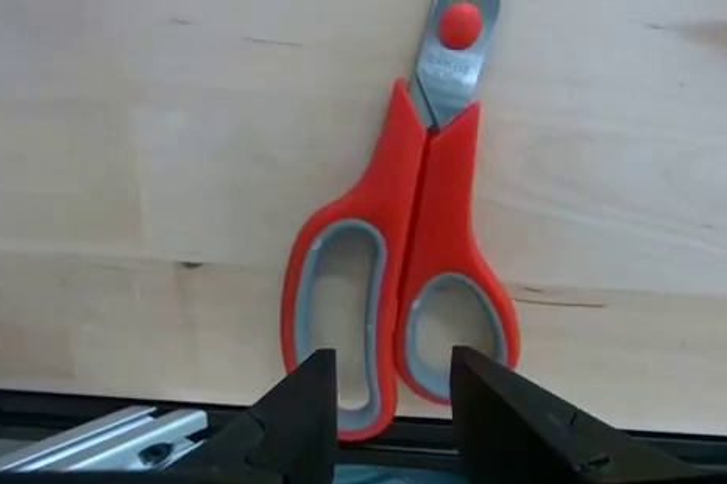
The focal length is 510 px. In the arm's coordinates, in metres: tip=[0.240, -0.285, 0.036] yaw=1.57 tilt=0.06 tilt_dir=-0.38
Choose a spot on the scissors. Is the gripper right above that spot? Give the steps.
Scissors: pixel (406, 205)
Where the gripper would land: (393, 284)
Gap right in the picture ≈ 0.004 m
Gap up in the picture ≈ 0.024 m
Picture right, in the arm's axes = (cos(yaw), sin(yaw)) = (cos(1.57), sin(1.57)) = (0.001, 1.000)
Picture up, in the arm's axes = (-sin(yaw), cos(yaw)) = (-1.000, 0.001)
Move = gap right * picture right + gap up * picture up = 0.004 * (0.001, 1.000) + 0.024 * (-1.000, 0.001) = (-0.024, 0.004) m
Goal = tip + move = (0.240, -0.285) + (-0.024, 0.004) = (0.216, -0.281) m
Length of the move = sqrt((-0.024)^2 + 0.004^2) = 0.024 m
Lined up (within 0.02 m)? 0.024 >= 0.02, so no
